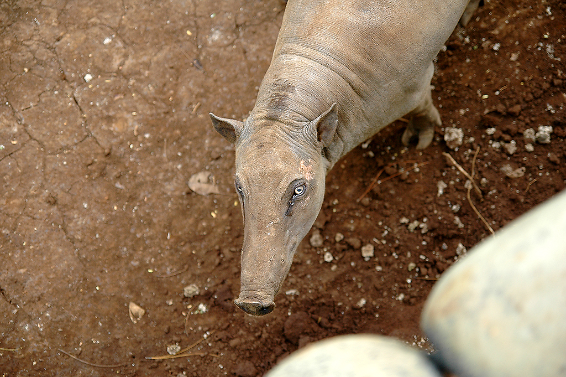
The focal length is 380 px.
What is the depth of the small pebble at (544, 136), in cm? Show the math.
Opposite edges: (543, 125), (543, 144)
True size ≈ 19.4 cm
Apparent size = 144 − 125 = 19 px
Depth = focal length × true size / apparent size = 380 × 19.4 / 19 = 388.0 cm
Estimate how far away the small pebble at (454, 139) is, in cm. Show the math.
Opposite edges: (453, 127), (453, 149)
True size ≈ 24.7 cm
Apparent size = 149 − 127 = 22 px
Depth = focal length × true size / apparent size = 380 × 24.7 / 22 = 426.6 cm
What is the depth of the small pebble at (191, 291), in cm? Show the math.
Opposite edges: (183, 290), (199, 290)
True size ≈ 17.7 cm
Apparent size = 199 − 183 = 16 px
Depth = focal length × true size / apparent size = 380 × 17.7 / 16 = 420.4 cm
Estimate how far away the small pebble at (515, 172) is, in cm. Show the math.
Opposite edges: (500, 169), (524, 174)
True size ≈ 25.9 cm
Apparent size = √((524 − 500)² + (174 − 169)²) = 25 px
Depth = focal length × true size / apparent size = 380 × 25.9 / 25 = 393.7 cm
